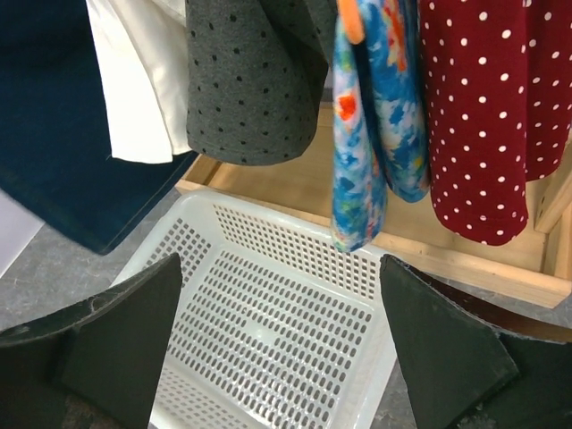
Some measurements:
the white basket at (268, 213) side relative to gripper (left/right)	left
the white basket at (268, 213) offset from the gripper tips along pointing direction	8.5in
